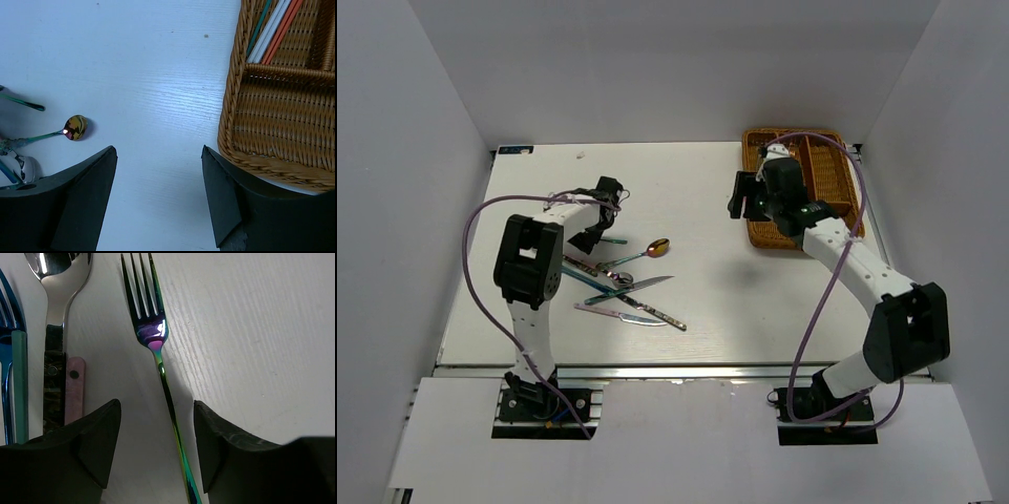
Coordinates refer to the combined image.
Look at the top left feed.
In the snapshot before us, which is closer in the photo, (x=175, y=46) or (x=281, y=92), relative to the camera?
(x=281, y=92)

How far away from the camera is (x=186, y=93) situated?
322 mm

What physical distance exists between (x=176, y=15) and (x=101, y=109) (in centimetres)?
20.1

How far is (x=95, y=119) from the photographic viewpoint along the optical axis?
35.8cm

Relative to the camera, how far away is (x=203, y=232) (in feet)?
1.01

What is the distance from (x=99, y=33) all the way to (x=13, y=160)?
296 mm

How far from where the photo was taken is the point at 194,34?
323 mm

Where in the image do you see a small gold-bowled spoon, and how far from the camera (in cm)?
(75, 127), 33.4 cm

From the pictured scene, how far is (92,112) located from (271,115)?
0.947ft

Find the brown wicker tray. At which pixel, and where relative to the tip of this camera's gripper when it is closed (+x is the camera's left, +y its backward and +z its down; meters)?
(233, 104), offset (-0.088, -0.103, -0.047)

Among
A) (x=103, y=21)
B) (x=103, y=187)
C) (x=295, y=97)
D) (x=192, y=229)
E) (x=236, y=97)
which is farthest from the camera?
(x=103, y=21)

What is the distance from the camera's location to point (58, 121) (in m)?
0.38

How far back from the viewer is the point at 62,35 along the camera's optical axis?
0.38 m

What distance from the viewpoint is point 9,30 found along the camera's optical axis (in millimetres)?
409

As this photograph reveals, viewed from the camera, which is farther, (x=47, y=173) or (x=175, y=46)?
(x=47, y=173)

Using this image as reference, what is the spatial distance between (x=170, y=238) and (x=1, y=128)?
0.39 m

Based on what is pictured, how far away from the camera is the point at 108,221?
13.59 inches

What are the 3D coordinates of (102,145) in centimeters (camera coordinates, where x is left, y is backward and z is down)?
(11.2, -35.3, 2.9)

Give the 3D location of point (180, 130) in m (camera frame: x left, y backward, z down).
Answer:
(-0.020, -0.323, 0.002)
